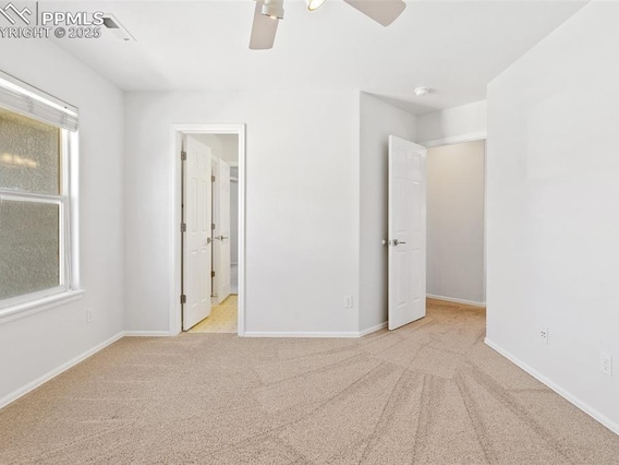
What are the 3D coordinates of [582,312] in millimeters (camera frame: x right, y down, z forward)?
(1737, 509, 2017)

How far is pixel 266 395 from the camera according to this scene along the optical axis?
2.16 m

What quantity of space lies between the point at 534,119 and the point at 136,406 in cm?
346

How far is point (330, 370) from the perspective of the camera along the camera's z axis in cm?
253

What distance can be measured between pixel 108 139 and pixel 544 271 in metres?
3.94

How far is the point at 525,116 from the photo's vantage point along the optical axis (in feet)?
8.37

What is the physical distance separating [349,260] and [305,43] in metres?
1.99

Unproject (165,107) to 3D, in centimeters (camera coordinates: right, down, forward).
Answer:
(-149, -129, 338)

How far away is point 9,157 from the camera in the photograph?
223cm

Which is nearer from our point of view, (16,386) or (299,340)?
(16,386)

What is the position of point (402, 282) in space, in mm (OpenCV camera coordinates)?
(1061, 563, 3649)

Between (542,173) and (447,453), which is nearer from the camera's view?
(447,453)

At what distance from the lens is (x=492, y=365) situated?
2.61 m

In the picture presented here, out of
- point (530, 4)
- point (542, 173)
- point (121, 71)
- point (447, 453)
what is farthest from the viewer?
point (121, 71)

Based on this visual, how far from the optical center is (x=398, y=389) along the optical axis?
7.29ft

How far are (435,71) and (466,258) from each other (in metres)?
2.86

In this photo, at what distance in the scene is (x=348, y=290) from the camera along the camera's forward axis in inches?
131

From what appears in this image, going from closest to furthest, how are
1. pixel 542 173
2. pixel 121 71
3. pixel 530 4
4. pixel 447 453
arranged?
pixel 447 453, pixel 530 4, pixel 542 173, pixel 121 71

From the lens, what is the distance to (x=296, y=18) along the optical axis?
85.3 inches

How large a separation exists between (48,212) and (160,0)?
179 cm

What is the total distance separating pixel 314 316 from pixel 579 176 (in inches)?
96.8

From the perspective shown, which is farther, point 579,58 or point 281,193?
point 281,193

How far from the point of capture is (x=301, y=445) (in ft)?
5.44
